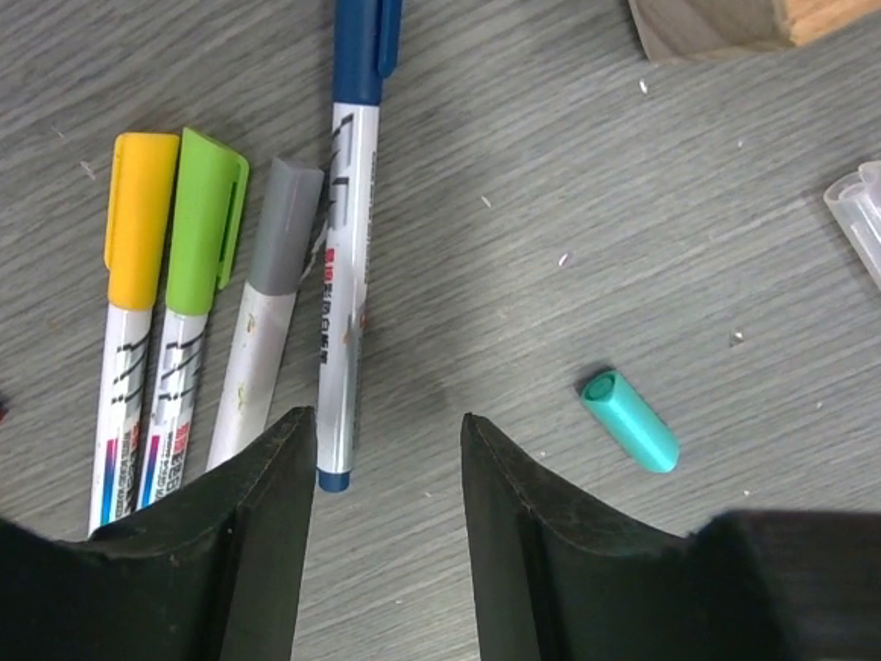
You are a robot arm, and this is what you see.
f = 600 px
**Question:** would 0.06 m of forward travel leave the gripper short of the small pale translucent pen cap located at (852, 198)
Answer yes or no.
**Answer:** No

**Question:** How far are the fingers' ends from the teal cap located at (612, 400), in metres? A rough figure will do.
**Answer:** 0.06 m

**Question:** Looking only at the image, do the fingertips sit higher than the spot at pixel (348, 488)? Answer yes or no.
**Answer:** Yes

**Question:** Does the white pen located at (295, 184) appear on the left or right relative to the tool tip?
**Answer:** Left

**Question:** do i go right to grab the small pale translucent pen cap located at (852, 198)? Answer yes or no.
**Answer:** Yes

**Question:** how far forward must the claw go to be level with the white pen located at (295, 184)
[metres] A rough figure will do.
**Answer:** 0.03 m

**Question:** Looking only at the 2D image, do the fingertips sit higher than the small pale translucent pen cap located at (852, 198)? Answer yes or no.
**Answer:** No

